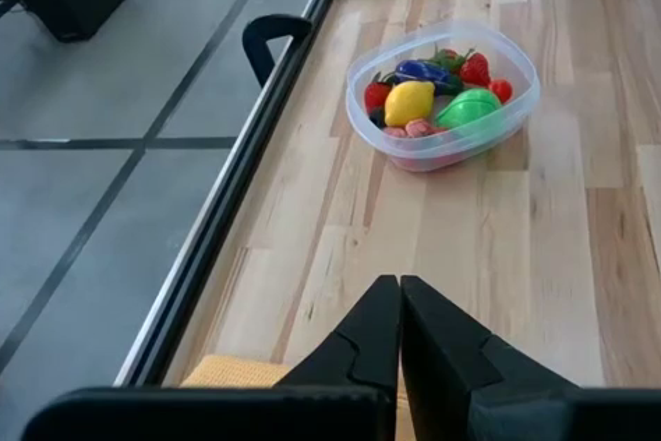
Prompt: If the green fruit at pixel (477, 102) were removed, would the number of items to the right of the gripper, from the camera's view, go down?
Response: yes

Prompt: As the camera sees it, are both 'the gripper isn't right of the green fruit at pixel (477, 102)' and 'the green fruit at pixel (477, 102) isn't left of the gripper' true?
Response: yes

